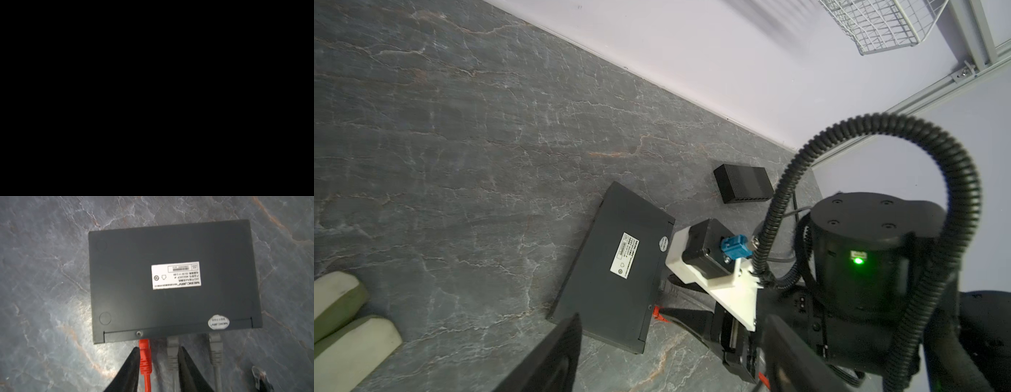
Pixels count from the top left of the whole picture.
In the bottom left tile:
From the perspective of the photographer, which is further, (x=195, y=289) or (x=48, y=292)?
(x=48, y=292)

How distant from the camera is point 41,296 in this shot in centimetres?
12.6

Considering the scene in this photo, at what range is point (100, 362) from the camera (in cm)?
12.3

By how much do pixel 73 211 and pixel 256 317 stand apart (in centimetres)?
22.6

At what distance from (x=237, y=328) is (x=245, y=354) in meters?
0.050

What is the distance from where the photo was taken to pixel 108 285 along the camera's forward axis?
0.344 feet

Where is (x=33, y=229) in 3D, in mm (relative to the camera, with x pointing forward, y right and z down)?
(131, -149, -68)

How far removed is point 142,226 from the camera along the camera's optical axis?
0.438 ft

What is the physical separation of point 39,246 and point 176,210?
0.168 meters

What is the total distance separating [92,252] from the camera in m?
0.106

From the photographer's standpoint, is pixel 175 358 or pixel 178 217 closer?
pixel 175 358

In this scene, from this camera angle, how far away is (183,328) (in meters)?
0.103

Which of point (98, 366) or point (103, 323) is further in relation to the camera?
point (98, 366)

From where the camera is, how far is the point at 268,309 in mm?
130

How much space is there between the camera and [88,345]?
12.4 cm

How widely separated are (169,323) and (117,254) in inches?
3.11

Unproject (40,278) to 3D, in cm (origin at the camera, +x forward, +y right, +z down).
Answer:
(12.8, -13.6, -1.3)
